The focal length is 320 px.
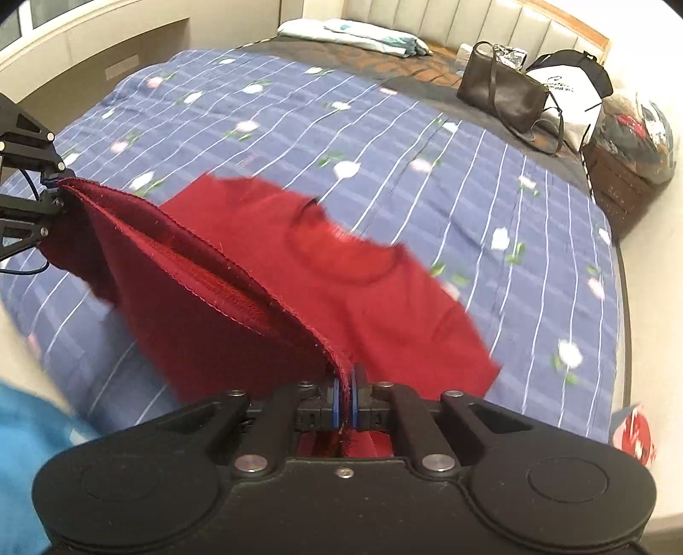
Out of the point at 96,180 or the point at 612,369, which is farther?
the point at 96,180

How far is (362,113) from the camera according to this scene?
655 millimetres

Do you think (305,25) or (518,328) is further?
(305,25)

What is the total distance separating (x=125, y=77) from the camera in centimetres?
127.6

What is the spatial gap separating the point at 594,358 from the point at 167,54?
7.187ft

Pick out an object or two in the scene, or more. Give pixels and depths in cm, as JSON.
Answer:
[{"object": "white tote bag", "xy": [567, 92], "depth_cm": 81.6}, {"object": "folded pale blanket", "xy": [354, 36], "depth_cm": 109.4}, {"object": "brown leather handbag", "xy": [504, 100], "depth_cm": 81.3}]

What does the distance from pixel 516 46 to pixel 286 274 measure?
1711mm

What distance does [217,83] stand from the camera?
0.691 meters

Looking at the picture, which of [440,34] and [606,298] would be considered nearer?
[606,298]

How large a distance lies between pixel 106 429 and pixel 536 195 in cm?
86.3

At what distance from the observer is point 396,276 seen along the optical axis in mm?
419

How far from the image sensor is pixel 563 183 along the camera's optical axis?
65.1 cm

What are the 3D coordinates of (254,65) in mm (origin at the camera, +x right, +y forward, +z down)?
(-277, 761, -696)

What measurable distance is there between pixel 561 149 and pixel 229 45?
5.914ft

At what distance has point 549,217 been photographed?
1.838ft

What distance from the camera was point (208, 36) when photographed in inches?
46.87

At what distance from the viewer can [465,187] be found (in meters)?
0.555

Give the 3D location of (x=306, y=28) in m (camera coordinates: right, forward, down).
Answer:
(-0.186, 1.115, -1.259)
